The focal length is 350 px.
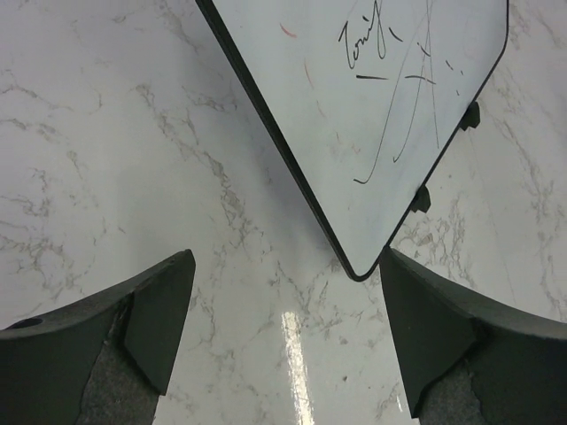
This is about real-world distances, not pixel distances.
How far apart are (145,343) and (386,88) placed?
0.821 ft

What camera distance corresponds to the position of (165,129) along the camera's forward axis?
1.022ft

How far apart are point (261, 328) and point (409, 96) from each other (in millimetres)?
241

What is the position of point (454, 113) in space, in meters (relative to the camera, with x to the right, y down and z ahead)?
(0.186, -0.112, 0.386)

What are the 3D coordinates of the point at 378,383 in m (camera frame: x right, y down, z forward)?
(0.086, 0.162, 0.329)

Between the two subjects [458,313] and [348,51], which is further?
[348,51]

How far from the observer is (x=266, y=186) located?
13.13 inches

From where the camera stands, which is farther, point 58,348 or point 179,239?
point 179,239

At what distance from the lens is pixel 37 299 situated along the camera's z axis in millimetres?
252

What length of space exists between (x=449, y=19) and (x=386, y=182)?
0.569 ft

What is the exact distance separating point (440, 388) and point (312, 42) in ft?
0.624

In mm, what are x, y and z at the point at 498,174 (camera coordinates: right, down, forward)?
(274, -51, 450)

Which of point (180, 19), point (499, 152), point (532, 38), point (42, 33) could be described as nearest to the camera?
point (42, 33)

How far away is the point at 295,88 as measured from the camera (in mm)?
205

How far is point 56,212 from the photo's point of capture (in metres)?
0.268

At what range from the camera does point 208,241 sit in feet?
0.996

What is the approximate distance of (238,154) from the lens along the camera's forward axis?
33.1cm

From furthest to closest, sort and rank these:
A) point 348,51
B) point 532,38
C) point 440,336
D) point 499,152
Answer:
point 532,38 > point 499,152 > point 348,51 > point 440,336

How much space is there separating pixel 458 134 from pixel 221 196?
31.7 centimetres

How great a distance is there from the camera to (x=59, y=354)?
68 mm

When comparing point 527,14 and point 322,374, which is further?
point 527,14

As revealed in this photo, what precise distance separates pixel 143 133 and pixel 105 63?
0.072 m

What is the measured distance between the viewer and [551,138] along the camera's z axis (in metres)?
0.507
